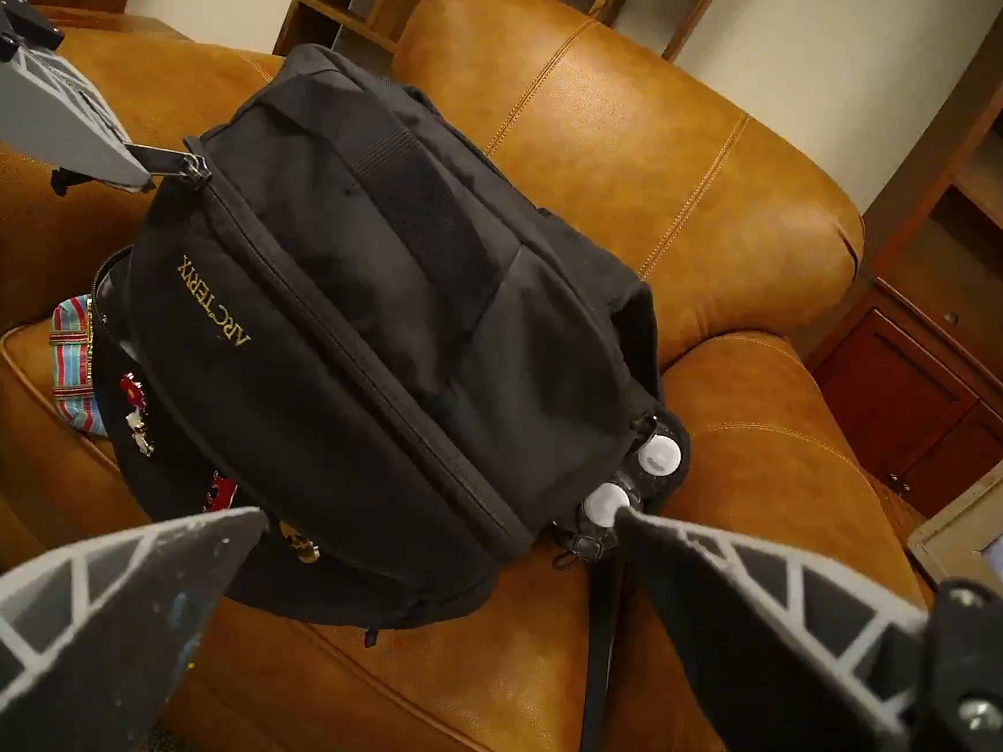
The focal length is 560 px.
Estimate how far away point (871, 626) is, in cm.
6.1
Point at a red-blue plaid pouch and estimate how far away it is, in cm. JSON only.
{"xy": [70, 334], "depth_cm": 37.1}
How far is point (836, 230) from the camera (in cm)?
78.1
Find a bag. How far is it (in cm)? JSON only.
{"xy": [348, 338], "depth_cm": 20.4}
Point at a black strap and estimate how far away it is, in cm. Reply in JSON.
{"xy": [353, 123], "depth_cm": 21.5}
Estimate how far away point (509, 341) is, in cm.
21.5
